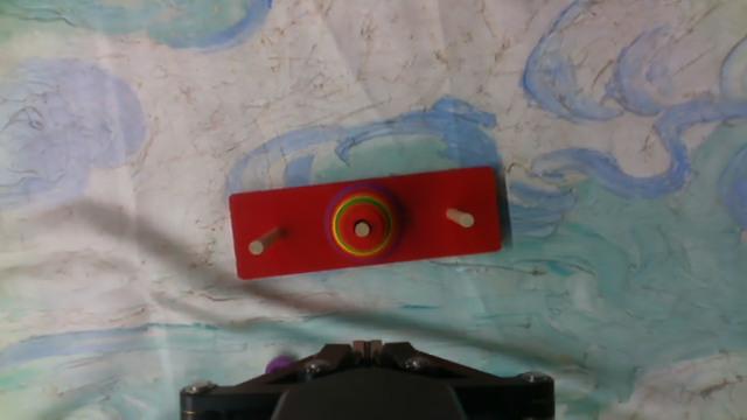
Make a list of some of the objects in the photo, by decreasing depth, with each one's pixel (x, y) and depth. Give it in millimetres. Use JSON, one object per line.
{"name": "purple ring", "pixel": [279, 362], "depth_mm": 368}
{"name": "red wooden peg board", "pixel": [452, 212], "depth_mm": 343}
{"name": "colorful stacking ring", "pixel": [363, 223], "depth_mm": 301}

